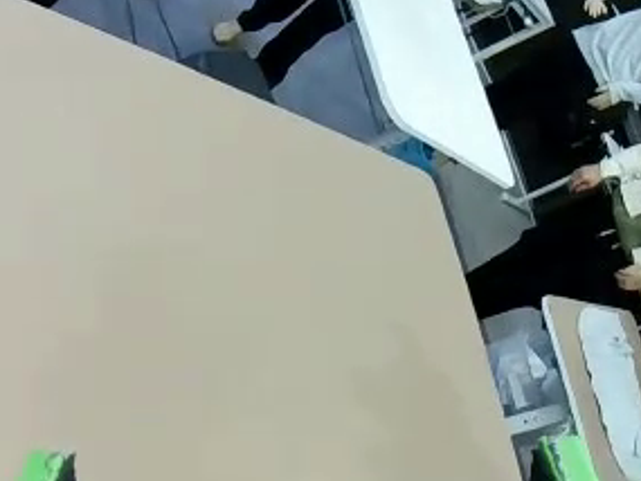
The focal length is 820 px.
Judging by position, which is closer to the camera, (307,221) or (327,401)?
(327,401)

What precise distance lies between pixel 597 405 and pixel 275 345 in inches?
61.54

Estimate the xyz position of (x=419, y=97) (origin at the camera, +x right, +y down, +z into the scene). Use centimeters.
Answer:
(17.4, -25.0, 140.8)

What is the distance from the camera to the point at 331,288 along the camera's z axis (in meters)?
0.88

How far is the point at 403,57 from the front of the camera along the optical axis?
1.42 metres

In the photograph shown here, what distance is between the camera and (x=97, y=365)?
56.4 cm

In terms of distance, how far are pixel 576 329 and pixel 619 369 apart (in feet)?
1.17

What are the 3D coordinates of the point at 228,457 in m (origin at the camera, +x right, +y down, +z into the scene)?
(-0.075, 0.176, 0.645)

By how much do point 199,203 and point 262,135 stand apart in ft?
0.54

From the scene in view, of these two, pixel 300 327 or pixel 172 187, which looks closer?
pixel 172 187

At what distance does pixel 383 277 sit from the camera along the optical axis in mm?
998

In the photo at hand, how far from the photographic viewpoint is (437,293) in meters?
1.12

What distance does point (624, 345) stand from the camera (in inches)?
100.11

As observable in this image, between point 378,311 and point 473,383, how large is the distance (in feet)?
0.82

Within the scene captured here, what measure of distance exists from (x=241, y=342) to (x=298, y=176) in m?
0.25

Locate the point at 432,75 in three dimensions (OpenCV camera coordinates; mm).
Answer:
(215, -315, 1524)

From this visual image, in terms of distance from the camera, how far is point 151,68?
2.445ft

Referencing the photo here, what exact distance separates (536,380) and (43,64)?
1787 mm

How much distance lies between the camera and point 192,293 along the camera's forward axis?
683 millimetres

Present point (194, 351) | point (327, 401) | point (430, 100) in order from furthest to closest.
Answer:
point (430, 100)
point (327, 401)
point (194, 351)

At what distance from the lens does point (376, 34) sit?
1335mm

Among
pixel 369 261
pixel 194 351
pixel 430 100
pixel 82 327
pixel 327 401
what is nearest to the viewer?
pixel 82 327

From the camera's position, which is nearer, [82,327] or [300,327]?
[82,327]
